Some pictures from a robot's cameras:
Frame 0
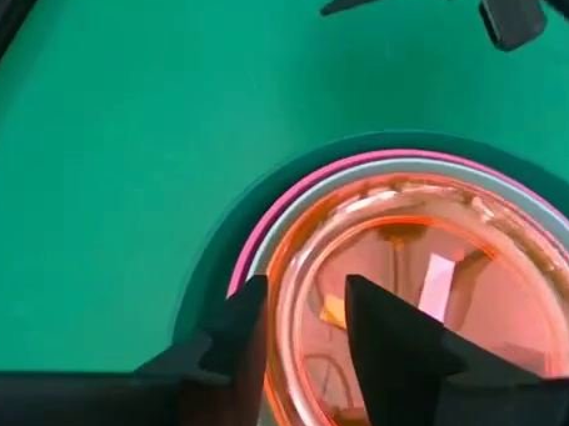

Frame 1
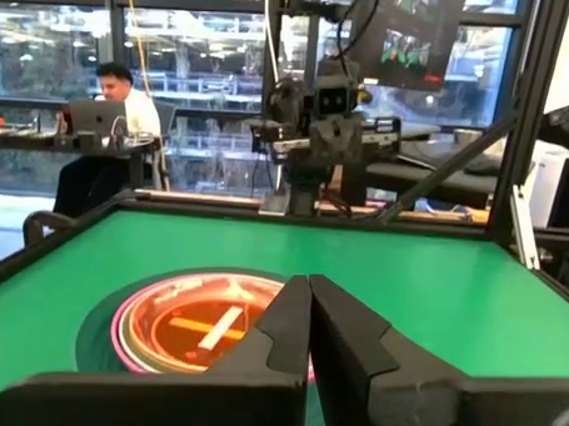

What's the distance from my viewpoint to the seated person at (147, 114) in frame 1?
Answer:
255.5 cm
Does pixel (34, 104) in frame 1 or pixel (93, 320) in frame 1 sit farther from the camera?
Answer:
Pixel (34, 104) in frame 1
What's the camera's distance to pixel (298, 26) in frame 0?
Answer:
30.7 cm
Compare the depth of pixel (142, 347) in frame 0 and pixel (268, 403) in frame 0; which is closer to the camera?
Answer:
Pixel (268, 403) in frame 0
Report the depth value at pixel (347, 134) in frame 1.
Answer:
55.3 cm
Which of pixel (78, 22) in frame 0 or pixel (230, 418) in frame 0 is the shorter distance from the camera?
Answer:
Pixel (230, 418) in frame 0
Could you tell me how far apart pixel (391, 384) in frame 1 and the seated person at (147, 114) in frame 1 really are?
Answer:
273.3 cm
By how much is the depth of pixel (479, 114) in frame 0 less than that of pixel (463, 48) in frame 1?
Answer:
289.7 cm
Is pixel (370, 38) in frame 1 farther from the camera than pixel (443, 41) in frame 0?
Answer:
Yes
